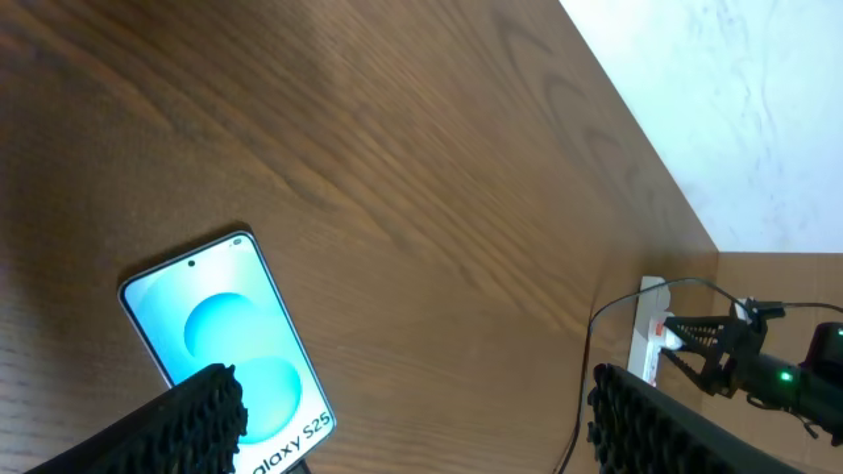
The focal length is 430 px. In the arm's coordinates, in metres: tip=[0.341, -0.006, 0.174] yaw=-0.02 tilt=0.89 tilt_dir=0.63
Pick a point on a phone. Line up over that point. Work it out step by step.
Phone: at (203, 303)
Spot straight below the gripper: (185, 307)
Gap right in the picture ≈ 0.009 m
Gap up in the picture ≈ 0.001 m
Picture right, in the arm's axes = (cos(yaw), sin(yaw)) = (cos(-0.02), sin(-0.02)) = (1.000, -0.020)
Picture up, in the arm's axes = (-sin(yaw), cos(yaw)) = (0.020, 1.000)
Move = gap right × picture right + gap up × picture up = 0.009 × (1.000, -0.020) + 0.001 × (0.020, 1.000) = (0.009, 0.001) m
Goal = tip + move = (0.341, -0.006) + (0.009, 0.001) = (0.350, -0.005) m
Distance to move = √(0.009² + 0.001²) = 0.009 m
Lined up to begin with (within 0.02 m)? 0.009 < 0.02, so yes
